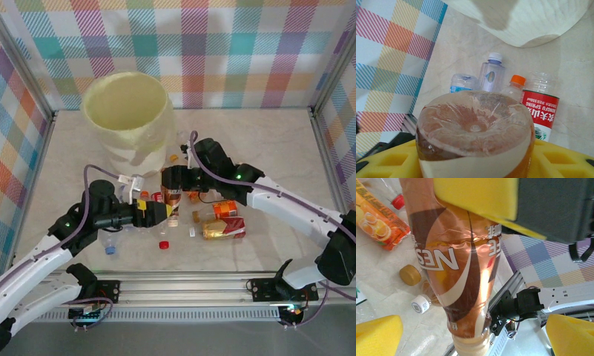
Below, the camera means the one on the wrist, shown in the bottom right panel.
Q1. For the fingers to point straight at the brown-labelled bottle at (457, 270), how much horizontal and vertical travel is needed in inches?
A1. 0.4 inches left and 1.3 inches up, roughly.

